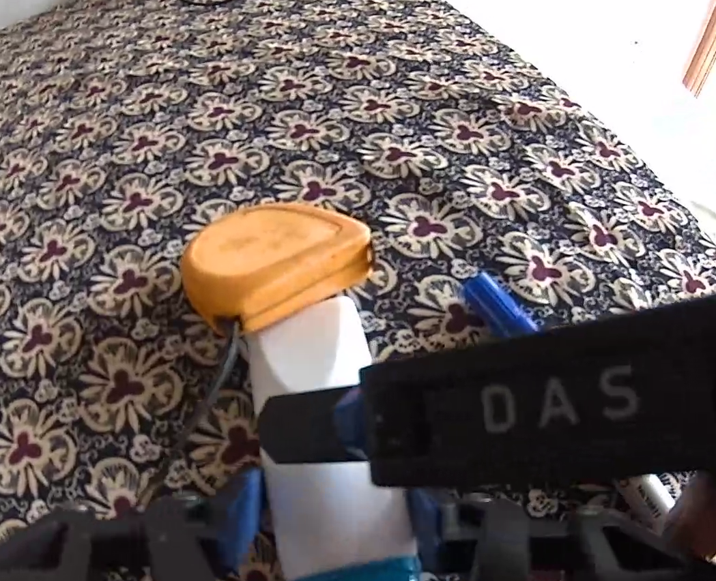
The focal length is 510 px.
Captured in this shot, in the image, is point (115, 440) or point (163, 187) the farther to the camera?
point (163, 187)

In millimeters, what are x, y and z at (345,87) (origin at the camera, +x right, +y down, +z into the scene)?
(-8, -127, 299)

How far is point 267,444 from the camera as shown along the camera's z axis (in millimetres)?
129

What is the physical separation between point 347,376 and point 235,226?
0.248 ft

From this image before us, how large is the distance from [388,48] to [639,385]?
34.2cm

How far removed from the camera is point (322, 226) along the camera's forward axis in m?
0.188

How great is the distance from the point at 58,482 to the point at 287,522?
0.300 feet

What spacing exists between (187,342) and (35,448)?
0.246 feet

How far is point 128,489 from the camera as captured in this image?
0.153 m

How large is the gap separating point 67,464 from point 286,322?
98mm

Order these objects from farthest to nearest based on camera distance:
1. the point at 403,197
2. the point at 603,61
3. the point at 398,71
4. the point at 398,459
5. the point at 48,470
the point at 603,61, the point at 398,71, the point at 403,197, the point at 48,470, the point at 398,459

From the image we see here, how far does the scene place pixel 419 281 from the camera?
0.211 m

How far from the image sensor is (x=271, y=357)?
16.6cm

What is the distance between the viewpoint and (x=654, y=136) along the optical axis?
51.4 cm

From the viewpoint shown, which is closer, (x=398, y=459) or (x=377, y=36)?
(x=398, y=459)

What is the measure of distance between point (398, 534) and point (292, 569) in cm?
3.3

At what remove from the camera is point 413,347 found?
0.631 ft

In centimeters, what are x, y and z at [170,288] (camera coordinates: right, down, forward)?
(-7.8, -0.2, 20.4)

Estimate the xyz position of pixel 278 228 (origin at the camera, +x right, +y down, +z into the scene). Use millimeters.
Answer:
(-30, -24, 190)

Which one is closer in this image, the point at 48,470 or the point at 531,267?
the point at 48,470

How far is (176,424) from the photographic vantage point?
0.169 meters

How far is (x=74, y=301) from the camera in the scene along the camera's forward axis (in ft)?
0.651

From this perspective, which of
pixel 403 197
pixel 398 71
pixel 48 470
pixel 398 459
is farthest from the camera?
pixel 398 71
